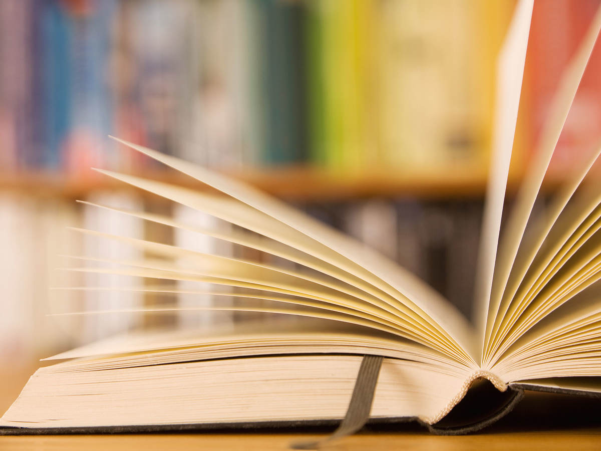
In three-dimensional space, how far apart are point column 255, row 362 and the cream colored page at column 245, row 340? Answer: 0.3 inches
Point column 430, row 366 from point column 424, row 327, distance? Answer: 0.5 inches
camera to the cream colored page at column 245, row 340 distance pls Answer: 8.5 inches
How far away from the viewer does point column 71, row 384 sit? Answer: 8.7 inches
